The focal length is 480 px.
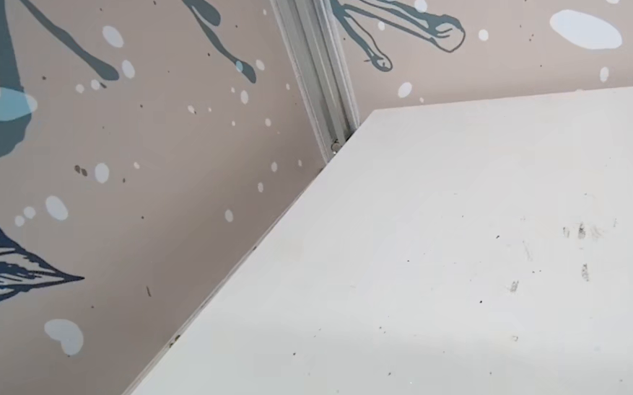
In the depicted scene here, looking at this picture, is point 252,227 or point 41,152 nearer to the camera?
point 41,152

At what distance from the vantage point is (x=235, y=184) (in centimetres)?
47.8

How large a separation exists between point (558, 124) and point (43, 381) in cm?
41.6

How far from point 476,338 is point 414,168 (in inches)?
7.92

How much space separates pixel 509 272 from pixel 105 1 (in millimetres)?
322

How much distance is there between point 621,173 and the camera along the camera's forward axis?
31.0 cm

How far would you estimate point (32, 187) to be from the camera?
34.1 centimetres

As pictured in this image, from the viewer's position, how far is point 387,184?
407mm

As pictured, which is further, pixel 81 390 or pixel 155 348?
pixel 155 348

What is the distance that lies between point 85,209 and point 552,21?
1.345 ft

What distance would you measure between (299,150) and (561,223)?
0.326 meters

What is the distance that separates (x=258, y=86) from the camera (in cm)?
51.0

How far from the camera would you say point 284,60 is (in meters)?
0.542

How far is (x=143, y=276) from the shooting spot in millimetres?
396

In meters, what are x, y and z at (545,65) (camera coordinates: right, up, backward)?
(0.224, 0.120, -0.458)

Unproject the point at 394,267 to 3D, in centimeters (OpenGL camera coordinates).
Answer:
(5.2, -4.2, -30.9)

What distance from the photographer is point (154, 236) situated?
40.6 cm

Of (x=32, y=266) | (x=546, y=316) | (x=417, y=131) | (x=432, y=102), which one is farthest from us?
(x=432, y=102)

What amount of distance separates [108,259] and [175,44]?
168 mm

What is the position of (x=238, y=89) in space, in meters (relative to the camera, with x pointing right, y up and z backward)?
(-0.065, 0.089, -0.487)

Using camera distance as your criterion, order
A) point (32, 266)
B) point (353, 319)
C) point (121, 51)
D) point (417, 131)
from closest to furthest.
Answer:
point (353, 319) < point (32, 266) < point (121, 51) < point (417, 131)

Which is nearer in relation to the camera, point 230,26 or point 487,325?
point 487,325

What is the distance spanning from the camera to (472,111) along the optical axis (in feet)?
1.562
